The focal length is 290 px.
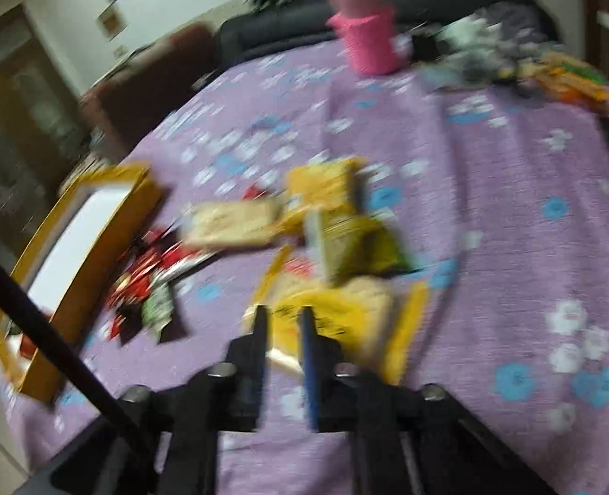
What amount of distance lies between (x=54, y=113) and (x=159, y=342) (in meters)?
3.309

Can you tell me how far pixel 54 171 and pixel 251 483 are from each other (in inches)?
130.34

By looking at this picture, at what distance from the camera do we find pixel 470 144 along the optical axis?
0.215m

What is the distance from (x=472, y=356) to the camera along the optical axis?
0.419 ft

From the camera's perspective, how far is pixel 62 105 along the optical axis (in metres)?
1.906

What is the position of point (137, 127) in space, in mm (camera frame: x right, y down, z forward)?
(-823, -595, 1151)

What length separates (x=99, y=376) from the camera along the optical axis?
0.597 feet

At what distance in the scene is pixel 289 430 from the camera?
133 mm

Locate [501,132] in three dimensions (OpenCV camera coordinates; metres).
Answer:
(0.192, -0.108, 0.210)

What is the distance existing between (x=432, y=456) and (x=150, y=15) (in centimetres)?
243.0

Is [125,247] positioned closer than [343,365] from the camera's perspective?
No

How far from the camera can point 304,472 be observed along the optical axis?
115mm

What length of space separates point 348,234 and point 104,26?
281.5 cm

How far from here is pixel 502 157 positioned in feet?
0.636

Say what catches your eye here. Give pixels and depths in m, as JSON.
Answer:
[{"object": "yellow cake packet", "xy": [343, 303], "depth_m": 0.149}]

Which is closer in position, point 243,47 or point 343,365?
point 343,365

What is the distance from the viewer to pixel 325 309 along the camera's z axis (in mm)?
150

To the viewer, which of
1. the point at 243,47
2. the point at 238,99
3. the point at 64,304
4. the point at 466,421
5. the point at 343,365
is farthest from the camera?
the point at 243,47
